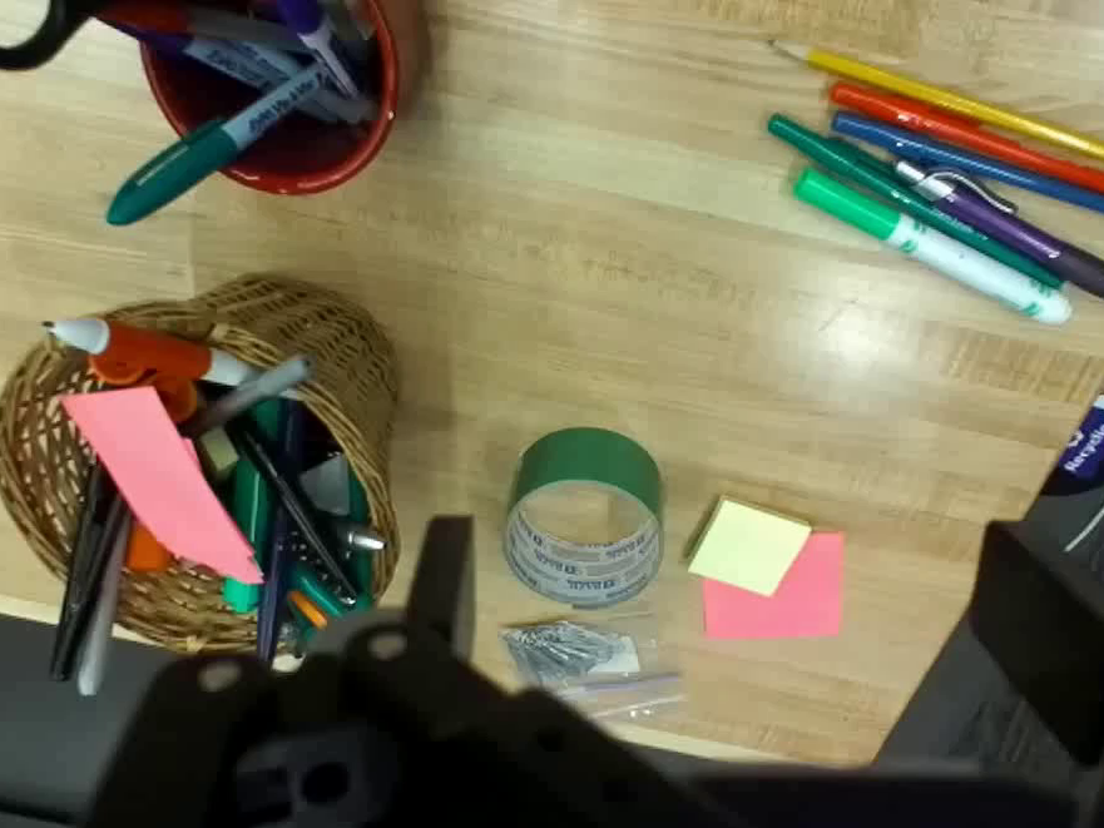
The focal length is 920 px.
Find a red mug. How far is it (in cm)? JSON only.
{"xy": [293, 175], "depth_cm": 34.4}
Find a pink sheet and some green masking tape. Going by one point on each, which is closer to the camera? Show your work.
Pink sheet: at (808, 601), depth ≈ 52.6 cm
Green masking tape: at (589, 459), depth ≈ 46.0 cm
Comparison: 46.0 < 52.6
Answer: green masking tape
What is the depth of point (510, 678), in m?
0.587
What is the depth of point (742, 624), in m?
0.541
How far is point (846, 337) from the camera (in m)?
0.438
